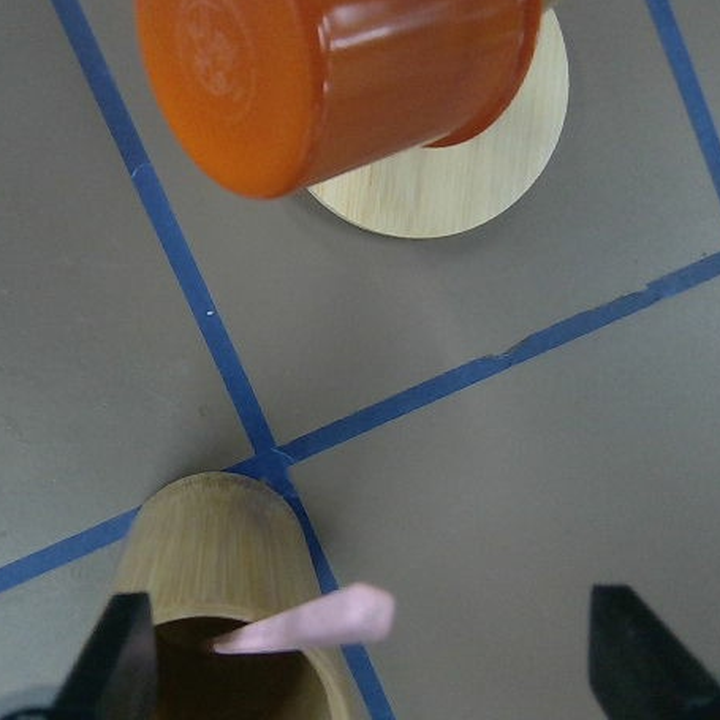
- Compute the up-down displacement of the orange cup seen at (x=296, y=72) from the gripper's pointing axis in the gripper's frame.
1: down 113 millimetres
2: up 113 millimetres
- 2
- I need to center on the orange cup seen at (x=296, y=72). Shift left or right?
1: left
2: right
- 1
